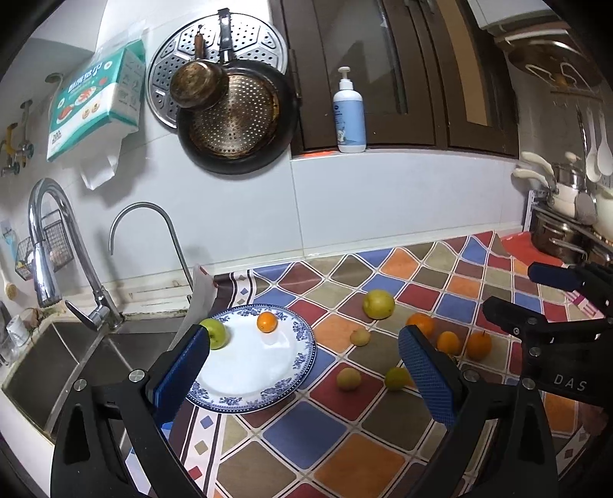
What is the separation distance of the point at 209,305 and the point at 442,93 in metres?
0.765

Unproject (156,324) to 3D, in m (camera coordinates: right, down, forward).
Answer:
(-0.330, 0.143, 0.440)

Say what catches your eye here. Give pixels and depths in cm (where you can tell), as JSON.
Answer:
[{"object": "blue-rimmed white plate", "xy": [267, 402], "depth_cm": 23.9}, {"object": "steel sink", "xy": [57, 367]}, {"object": "soap bottle", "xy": [348, 114], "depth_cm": 39.2}, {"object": "small orange", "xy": [267, 321], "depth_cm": 35.8}, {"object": "green apple", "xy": [216, 333], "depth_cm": 32.8}, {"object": "tissue pack", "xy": [95, 103]}]

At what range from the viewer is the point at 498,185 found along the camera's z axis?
1.526 feet

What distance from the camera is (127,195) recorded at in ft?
1.334

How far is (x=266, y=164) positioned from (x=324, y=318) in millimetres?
297

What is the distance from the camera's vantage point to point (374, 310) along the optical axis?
0.346 meters

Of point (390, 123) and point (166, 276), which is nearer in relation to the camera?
point (390, 123)

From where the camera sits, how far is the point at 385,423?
203 mm

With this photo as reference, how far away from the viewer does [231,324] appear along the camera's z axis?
0.390 meters

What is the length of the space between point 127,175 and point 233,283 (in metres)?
0.350

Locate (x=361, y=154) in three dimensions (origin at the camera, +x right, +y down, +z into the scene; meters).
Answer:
(0.114, -0.211, 0.426)

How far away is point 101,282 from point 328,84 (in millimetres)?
782

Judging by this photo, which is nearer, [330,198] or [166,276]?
[330,198]

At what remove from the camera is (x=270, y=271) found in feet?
1.582

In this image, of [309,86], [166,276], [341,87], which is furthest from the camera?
[166,276]

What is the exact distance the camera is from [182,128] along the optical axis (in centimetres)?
33.7

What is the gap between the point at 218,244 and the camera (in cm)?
48.2
